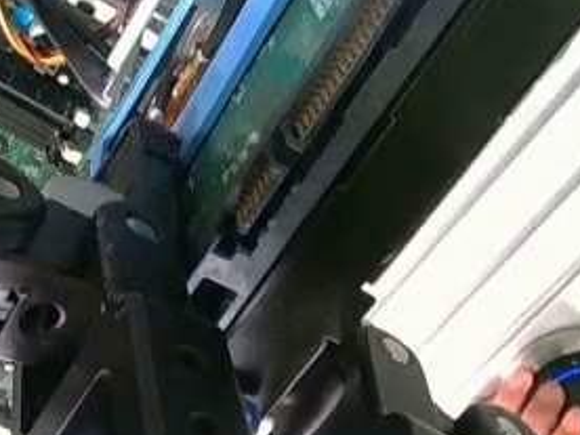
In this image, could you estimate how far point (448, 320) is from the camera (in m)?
0.518

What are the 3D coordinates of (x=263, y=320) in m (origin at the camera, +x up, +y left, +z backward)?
(-0.016, 0.004, -0.131)

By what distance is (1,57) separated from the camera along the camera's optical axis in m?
0.387

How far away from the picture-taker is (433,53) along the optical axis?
0.116m

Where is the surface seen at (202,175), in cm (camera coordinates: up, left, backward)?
(0.7, 1.5, -14.4)

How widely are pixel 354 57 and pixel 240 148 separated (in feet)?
0.084

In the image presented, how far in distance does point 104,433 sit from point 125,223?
0.045 meters

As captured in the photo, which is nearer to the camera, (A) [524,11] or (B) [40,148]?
(A) [524,11]

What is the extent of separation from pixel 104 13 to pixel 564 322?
33.3cm

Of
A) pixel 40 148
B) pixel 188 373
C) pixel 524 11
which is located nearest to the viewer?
pixel 188 373

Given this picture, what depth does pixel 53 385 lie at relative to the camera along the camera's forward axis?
0.105 metres

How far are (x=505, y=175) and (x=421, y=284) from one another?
0.079 m

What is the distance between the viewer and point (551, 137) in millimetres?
467

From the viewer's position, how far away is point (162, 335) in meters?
0.091

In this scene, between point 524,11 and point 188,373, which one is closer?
point 188,373

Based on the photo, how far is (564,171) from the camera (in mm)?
477

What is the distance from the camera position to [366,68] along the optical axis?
0.117 m

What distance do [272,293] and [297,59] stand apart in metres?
0.036

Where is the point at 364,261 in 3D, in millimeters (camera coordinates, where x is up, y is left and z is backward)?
(-7, -11, -129)

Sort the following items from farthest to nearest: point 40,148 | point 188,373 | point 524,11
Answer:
point 40,148
point 524,11
point 188,373

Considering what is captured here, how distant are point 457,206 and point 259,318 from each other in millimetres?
365

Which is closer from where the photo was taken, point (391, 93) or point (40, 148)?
point (391, 93)

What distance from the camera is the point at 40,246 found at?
0.372 ft
